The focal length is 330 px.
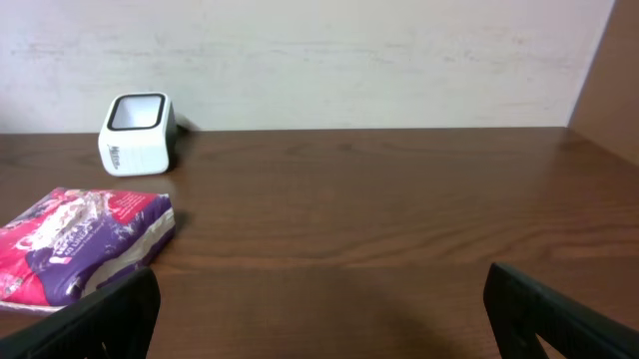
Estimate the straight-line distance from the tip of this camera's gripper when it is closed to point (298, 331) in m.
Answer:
0.18

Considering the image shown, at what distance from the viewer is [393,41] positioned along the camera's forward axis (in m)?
0.53

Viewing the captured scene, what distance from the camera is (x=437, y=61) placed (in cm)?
55.3

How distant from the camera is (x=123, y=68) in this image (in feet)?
1.75

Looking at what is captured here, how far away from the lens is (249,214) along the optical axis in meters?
0.39

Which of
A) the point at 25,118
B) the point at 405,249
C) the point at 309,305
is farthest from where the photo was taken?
the point at 25,118

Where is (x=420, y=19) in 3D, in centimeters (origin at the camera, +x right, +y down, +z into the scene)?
(16.8, -25.6, 51.9)

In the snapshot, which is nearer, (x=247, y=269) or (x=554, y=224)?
(x=247, y=269)

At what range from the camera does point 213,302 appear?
27.9 cm

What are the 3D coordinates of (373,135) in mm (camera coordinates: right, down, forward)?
(103, -78, 584)

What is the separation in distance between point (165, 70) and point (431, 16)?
446mm

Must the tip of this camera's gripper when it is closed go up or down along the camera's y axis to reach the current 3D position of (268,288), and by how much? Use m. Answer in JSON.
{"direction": "down", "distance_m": 0.065}

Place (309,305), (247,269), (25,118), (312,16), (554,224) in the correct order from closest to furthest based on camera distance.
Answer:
1. (309,305)
2. (247,269)
3. (554,224)
4. (312,16)
5. (25,118)

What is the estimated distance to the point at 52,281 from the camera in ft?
0.76

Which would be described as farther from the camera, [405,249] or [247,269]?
[405,249]

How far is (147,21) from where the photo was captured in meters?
0.50

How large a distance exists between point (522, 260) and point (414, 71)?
0.36 meters

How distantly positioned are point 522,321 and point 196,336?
0.798 ft

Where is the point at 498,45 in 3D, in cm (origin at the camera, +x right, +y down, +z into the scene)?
(30.9, -22.5, 54.5)

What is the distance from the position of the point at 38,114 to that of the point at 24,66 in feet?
0.27

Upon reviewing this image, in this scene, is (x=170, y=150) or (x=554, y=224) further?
(x=170, y=150)

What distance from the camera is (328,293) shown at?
0.29 m

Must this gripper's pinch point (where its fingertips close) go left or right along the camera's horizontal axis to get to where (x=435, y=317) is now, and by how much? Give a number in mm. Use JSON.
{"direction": "right", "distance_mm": 99}

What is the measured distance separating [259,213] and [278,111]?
0.26m

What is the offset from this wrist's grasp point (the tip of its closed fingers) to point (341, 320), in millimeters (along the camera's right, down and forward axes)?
(21, 82, 171)

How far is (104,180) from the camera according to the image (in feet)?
1.47

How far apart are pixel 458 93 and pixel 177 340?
568 millimetres
